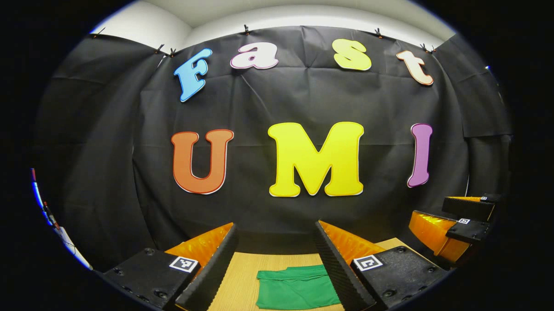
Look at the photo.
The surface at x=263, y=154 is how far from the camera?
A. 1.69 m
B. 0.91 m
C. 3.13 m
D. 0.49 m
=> D.
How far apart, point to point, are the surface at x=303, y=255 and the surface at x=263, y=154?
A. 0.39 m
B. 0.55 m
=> B.
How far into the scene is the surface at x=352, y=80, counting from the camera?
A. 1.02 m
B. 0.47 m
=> B.
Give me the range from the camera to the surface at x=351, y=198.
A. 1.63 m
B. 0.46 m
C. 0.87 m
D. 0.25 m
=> B.
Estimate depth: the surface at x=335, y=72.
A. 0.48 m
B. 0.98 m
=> A.
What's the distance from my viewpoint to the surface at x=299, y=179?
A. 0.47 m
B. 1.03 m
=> A.
